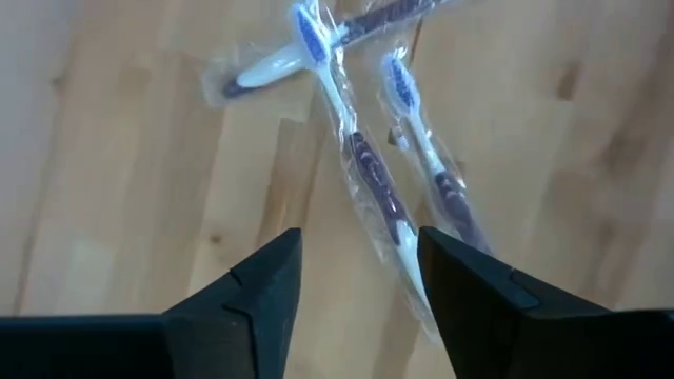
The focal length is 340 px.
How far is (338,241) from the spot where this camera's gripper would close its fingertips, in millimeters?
78

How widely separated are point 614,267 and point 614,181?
0.05 m

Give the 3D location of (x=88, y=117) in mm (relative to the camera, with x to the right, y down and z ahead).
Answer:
(-133, -37, 184)

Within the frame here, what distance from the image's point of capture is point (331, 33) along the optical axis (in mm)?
173

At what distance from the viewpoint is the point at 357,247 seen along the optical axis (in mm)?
186

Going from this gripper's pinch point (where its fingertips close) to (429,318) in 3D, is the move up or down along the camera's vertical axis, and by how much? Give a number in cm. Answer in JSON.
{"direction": "down", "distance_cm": 5.5}

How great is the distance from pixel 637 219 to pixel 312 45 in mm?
193

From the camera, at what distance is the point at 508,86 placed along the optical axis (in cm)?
17.5

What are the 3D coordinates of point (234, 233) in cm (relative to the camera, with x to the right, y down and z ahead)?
(-5.5, 2.6, 18.7)

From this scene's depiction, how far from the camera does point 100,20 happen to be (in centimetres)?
17.8

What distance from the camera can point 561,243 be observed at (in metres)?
0.18

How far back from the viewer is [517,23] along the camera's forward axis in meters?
0.17

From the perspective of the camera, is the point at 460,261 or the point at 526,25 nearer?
the point at 460,261

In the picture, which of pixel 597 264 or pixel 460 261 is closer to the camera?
pixel 460 261

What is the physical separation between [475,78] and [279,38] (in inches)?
4.06

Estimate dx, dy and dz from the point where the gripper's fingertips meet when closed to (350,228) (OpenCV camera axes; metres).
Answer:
(-0.002, 0.005, 0.076)

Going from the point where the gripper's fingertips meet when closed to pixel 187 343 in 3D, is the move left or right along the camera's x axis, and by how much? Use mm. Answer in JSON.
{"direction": "left", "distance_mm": 26}

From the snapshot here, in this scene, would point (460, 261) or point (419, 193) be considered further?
point (419, 193)

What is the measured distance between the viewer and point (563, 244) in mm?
182

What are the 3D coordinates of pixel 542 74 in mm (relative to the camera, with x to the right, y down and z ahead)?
(107, -58, 174)

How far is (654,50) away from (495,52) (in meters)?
0.08

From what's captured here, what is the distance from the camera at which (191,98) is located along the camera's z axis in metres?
0.18

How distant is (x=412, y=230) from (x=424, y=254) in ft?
0.28

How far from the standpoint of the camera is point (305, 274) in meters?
0.19

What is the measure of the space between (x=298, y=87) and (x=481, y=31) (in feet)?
0.32
